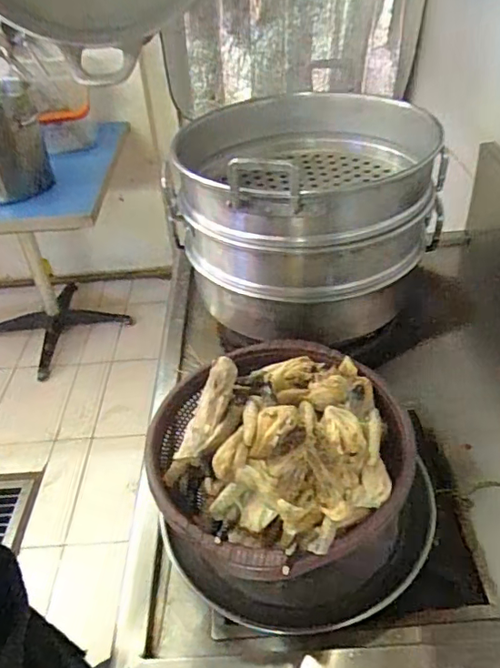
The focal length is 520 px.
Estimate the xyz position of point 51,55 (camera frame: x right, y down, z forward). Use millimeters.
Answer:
(-841, -1176, 2207)

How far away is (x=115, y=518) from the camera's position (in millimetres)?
1650

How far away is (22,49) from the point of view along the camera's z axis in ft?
7.454

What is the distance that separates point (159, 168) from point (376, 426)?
2.306m

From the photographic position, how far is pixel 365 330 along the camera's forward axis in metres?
0.868

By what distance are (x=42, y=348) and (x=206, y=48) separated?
153.9 cm

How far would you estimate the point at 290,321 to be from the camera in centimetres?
83.5

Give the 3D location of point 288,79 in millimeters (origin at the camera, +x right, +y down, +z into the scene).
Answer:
(177, -1162, 2384)

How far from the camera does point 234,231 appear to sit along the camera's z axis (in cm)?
76.0

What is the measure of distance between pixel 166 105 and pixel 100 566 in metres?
1.980

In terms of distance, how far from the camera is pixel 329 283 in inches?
30.54

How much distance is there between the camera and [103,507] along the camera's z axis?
1.695 m

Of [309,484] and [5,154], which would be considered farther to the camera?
[5,154]

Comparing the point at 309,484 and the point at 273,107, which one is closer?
the point at 309,484

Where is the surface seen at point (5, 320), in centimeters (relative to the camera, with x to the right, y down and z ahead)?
(-118.9, -6.4, 253.9)

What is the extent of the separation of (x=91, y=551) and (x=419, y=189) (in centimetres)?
139.9

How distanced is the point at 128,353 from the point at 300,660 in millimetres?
1903

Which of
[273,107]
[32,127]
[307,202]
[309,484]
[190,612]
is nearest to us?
[309,484]

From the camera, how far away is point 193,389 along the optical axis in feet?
2.294

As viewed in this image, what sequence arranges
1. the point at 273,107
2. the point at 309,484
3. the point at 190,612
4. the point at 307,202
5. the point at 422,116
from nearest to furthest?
the point at 309,484
the point at 190,612
the point at 307,202
the point at 422,116
the point at 273,107

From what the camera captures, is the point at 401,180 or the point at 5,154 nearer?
the point at 401,180

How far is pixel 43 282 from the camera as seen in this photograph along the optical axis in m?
2.585

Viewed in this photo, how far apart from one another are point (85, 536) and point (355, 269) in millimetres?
1310
